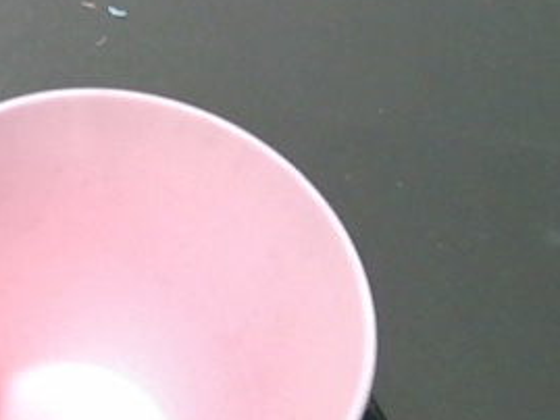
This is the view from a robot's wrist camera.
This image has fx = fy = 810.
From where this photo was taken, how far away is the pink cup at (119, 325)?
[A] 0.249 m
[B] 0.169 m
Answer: B
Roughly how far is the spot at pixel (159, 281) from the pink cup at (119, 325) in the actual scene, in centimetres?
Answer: 1.7 cm
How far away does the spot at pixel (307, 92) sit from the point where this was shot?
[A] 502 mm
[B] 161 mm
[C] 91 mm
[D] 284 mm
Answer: D
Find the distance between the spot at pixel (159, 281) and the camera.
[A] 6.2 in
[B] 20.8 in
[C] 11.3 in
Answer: A
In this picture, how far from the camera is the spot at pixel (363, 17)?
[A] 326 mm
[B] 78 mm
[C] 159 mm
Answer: A
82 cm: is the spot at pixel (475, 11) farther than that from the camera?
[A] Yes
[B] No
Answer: B
